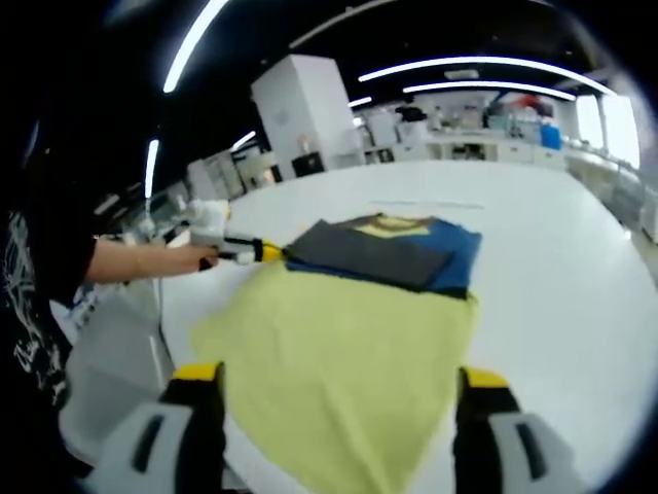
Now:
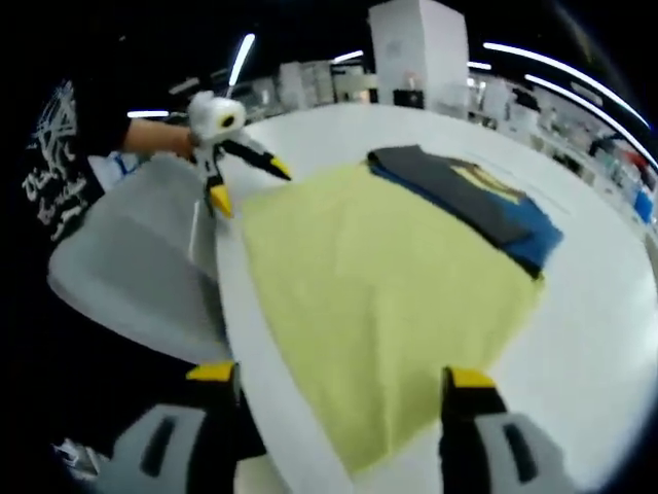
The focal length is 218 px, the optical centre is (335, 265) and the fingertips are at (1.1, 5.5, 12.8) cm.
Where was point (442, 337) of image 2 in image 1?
[393, 396]
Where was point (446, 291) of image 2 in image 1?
[384, 358]
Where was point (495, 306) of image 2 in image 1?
[433, 347]
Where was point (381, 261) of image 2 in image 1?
[321, 357]
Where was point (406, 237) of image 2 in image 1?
[334, 324]
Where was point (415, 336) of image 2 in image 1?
[370, 406]
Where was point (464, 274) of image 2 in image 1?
[395, 334]
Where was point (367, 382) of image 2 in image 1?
[345, 455]
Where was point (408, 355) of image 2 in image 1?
[370, 423]
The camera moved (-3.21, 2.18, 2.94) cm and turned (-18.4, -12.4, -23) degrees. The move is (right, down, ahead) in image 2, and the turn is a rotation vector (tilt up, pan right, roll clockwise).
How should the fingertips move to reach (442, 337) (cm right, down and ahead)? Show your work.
In image 1: (393, 396)
Lens distortion: too large to triangulate
Estimated depth: about 13.7 cm
Right of the camera: about 7.7 cm
Down from the camera: about 5.2 cm
Offset = (right, down, depth) - fingertips = (7.7, 5.2, 13.7) - (1.1, 5.5, 12.8) = (6.6, -0.3, 0.9) cm
Between the fingers? no
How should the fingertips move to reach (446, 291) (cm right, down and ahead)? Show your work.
In image 1: (384, 358)
Lens distortion: too large to triangulate
Estimated depth: about 16.0 cm
Right of the camera: about 9.0 cm
Down from the camera: about 2.2 cm
Offset = (right, down, depth) - fingertips = (9.0, 2.2, 16.0) - (1.1, 5.5, 12.8) = (7.9, -3.3, 3.2) cm
Between the fingers? no
